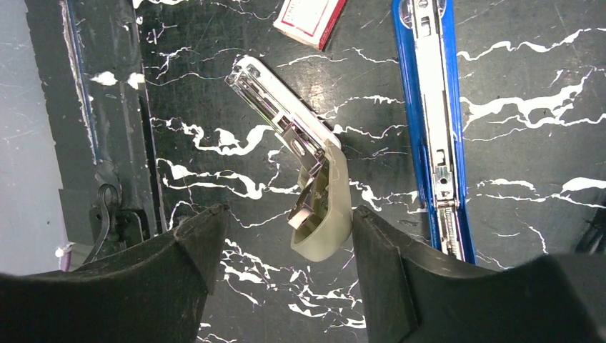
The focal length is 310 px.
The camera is 23.8 cm above the tabletop.
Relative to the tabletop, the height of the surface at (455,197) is 2.6 cm.
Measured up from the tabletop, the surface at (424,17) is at 3.0 cm.
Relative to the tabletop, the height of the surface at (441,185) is 2.6 cm.
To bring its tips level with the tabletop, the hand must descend 10.5 cm.
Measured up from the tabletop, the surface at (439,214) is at 2.6 cm.
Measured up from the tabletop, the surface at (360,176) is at 0.0 cm.
